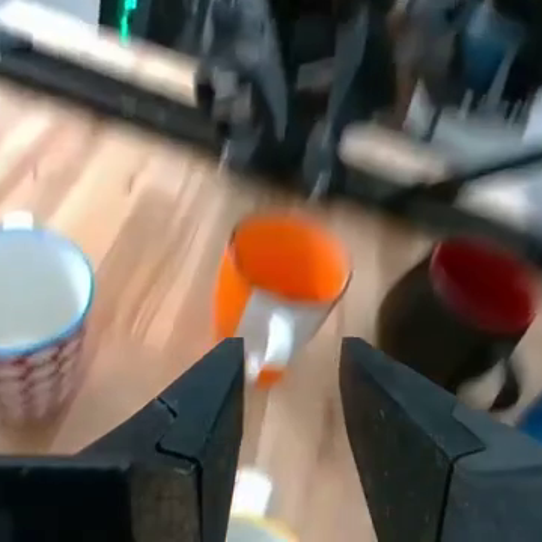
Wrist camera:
[request] If you packed items into a bag while scanning the picture left to right, would the orange-rimmed white ceramic mug at column 286, row 268 go in after the red-and-white patterned mug at column 8, row 277?
[reply] yes
[request] Were the red-and-white patterned mug at column 8, row 277 swapped with the orange-rimmed white ceramic mug at column 286, row 268, would the red-and-white patterned mug at column 8, row 277 move toward the right side of the frame?
[reply] yes
